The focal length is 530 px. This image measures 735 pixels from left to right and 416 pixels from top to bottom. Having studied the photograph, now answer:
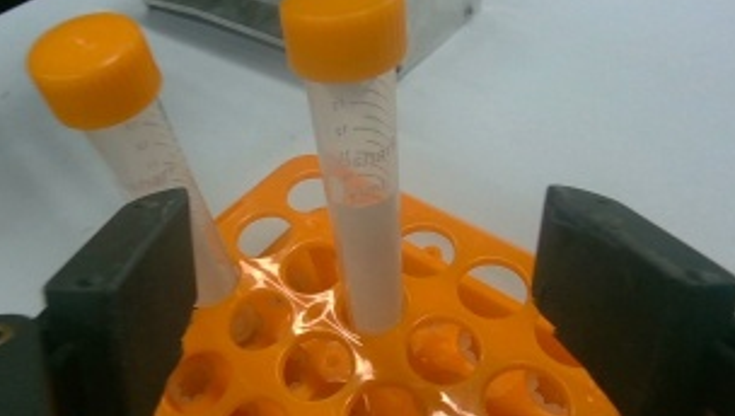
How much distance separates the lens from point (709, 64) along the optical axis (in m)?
0.271

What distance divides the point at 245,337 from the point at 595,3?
0.292 meters

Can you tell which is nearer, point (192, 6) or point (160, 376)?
point (160, 376)

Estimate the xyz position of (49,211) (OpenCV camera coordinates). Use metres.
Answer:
(-0.166, 0.002, 0.261)

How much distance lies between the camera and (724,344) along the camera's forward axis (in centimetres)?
7.1

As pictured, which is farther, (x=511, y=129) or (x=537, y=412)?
(x=511, y=129)

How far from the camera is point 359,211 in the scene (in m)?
0.110

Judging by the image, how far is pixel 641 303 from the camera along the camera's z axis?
2.96 inches

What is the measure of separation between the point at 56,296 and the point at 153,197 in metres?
0.040

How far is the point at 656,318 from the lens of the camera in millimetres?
73

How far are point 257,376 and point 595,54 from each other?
25.0 centimetres

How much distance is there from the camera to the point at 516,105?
0.269 m

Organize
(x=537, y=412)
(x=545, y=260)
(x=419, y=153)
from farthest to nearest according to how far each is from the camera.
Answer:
1. (x=419, y=153)
2. (x=537, y=412)
3. (x=545, y=260)

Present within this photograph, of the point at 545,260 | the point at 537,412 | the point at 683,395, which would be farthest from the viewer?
the point at 537,412

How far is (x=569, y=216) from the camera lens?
90 millimetres

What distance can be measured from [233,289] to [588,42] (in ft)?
0.806

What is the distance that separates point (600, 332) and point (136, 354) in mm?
69

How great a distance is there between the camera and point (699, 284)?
69mm

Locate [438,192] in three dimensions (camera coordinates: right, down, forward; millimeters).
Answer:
(31, -7, 234)

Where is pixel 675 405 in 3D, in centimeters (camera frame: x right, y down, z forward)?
(4.2, 2.7, 7.4)

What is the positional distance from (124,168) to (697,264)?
0.097m

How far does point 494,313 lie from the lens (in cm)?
13.9

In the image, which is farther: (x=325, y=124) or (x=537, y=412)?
(x=537, y=412)
